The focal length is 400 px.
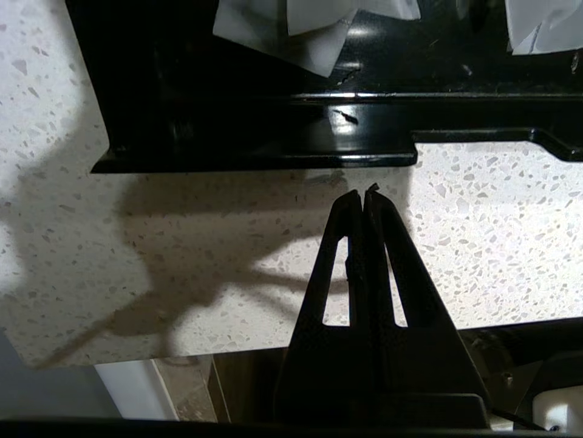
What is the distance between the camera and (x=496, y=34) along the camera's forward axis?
12.8 centimetres

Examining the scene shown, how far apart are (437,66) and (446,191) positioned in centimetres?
5.6

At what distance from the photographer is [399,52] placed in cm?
13.1

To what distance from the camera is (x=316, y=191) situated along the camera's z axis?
0.17 metres

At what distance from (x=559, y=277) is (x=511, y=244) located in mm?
41

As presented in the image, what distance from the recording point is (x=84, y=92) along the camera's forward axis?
143mm

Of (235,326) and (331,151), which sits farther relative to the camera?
(235,326)

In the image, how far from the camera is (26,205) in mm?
166

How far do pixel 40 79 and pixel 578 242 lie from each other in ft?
0.78

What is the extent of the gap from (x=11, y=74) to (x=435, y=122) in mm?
140

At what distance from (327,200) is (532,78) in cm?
9.0

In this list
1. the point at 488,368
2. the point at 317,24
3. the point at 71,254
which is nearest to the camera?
the point at 317,24

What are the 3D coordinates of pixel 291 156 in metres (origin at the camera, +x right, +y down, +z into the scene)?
(0.000, -0.016, 0.105)

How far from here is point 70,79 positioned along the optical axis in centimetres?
14.1

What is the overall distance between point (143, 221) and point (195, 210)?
2.2 centimetres

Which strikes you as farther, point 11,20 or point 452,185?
point 452,185

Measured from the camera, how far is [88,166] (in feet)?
0.52

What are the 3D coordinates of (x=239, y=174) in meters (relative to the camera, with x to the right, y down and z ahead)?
(-0.020, -0.018, 0.161)

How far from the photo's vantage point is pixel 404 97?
139 mm

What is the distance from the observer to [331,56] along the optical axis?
0.13 meters

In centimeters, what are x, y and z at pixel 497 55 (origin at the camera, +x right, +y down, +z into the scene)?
(7.2, -5.7, 13.1)

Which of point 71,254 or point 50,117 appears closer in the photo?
point 50,117

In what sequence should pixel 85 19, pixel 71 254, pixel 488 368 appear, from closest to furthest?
pixel 85 19
pixel 71 254
pixel 488 368
